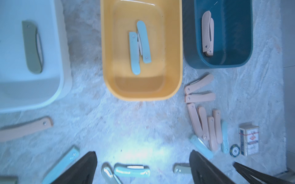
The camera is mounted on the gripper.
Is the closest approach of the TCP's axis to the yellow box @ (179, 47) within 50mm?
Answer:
no
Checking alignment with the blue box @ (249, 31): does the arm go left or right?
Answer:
right
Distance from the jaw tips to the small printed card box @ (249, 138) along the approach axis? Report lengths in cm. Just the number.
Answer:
17
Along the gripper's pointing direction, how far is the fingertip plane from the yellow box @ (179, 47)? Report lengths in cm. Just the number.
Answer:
18
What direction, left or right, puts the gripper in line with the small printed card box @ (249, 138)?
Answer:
right
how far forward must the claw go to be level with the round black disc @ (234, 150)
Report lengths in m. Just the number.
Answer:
0.16
